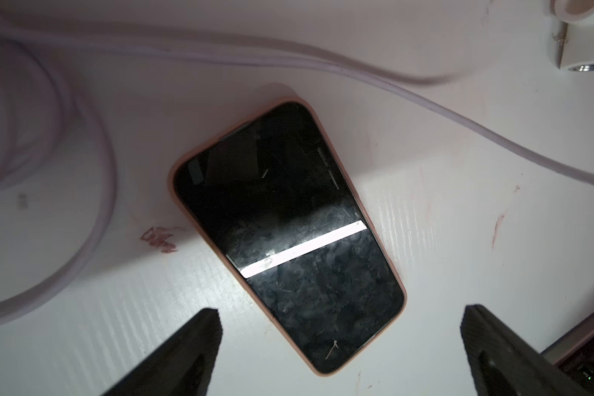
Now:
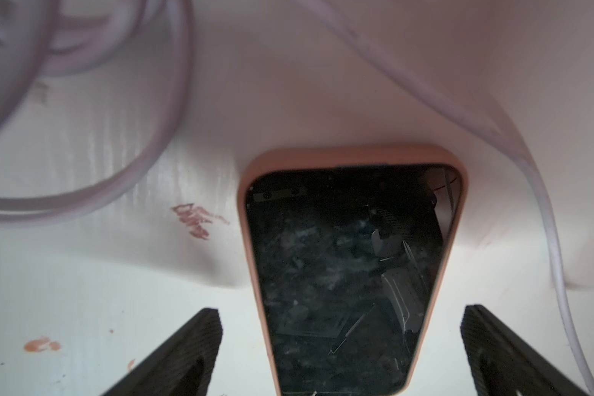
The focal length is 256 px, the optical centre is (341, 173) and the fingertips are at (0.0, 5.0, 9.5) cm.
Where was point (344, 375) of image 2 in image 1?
[345, 309]
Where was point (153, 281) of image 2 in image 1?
[155, 308]
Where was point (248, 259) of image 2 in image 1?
[214, 249]
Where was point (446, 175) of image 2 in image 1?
[295, 108]
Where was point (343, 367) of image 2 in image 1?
[339, 302]
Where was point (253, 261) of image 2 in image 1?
[218, 250]
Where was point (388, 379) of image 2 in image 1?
[385, 295]
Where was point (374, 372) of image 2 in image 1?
[368, 293]
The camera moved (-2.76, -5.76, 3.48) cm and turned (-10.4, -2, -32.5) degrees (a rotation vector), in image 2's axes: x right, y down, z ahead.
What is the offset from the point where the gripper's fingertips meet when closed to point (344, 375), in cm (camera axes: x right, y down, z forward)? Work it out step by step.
Match in image 1: (345, 309)
Lens distortion: small
With the camera's turn undone = (345, 309) rotated by (10.4, 2, 32.5) degrees = (297, 241)
Parallax in y = 241 - 375 = -134 px
Pixels from centre = 241 - 173 = 68 px
Depth = (focal length · move down - pixels from centre · move ahead) / parallax = (256 · (-5.76) - 68 · 3.48) / (-134) = (-1474.56 - 236.64) / (-134) = -1711.2 / (-134) = 12.8 cm
Right of the camera ≈ 0.1 cm
Down from the camera ≈ 9.5 cm
From the fingertips = (right, down, depth) - fingertips = (0.1, 9.5, 12.8) - (0.0, 5.0, 9.5) = (0.1, 4.5, 3.3) cm
If I closed now, would that point be between the fingertips? no
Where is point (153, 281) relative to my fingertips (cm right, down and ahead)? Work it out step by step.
Match in image 1: (155, 308)
Lens distortion: small
With the camera's turn undone = (155, 308) rotated by (10.4, 2, 32.5) degrees = (147, 145)
Parallax in y = 145 - 281 = -136 px
Pixels from centre = 145 - 173 = -28 px
Depth = (focal length · move down - pixels from centre · move ahead) / parallax = (256 · (-5.76) - (-28) · 3.48) / (-136) = (-1474.56 - (-97.44)) / (-136) = -1377.12 / (-136) = 10.1 cm
Right of the camera ≈ -7.5 cm
Down from the camera ≈ 4.0 cm
From the fingertips = (right, down, depth) - fingertips = (-7.5, 4.0, 10.1) - (0.0, 5.0, 9.5) = (-7.5, -1.0, 0.6) cm
If I closed now, would that point be between the fingertips? no
